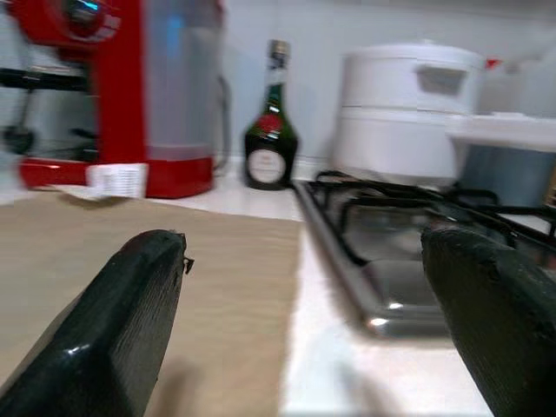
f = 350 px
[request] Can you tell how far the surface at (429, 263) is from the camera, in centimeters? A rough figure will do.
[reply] Roughly 10 centimeters.
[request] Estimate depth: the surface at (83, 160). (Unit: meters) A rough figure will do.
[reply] 0.44 meters, roughly.
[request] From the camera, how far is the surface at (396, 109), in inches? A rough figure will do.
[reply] Approximately 17 inches.
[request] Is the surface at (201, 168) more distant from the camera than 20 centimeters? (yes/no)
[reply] Yes.
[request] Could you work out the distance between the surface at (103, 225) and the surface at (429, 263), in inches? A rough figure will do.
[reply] Just about 11 inches.
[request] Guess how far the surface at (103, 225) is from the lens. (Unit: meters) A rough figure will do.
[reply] Maybe 0.31 meters.
